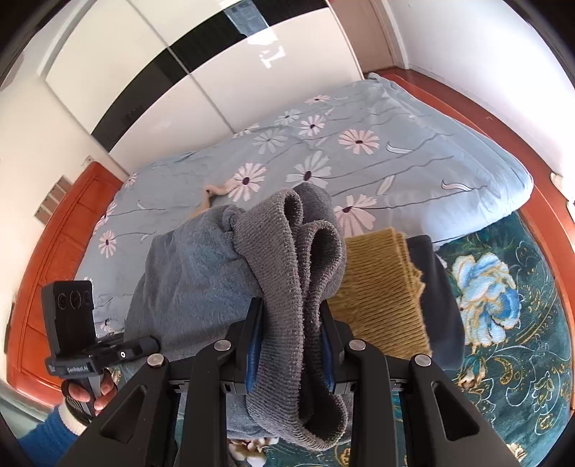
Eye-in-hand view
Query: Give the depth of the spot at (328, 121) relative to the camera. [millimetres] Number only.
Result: 831
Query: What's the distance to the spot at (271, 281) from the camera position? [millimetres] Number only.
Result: 102
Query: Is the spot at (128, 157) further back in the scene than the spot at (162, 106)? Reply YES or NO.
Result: YES
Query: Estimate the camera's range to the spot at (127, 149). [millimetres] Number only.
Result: 1399
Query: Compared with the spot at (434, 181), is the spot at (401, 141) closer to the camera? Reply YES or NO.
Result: NO
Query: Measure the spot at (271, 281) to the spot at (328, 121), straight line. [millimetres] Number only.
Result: 934
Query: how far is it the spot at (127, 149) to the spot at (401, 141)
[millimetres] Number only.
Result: 1977
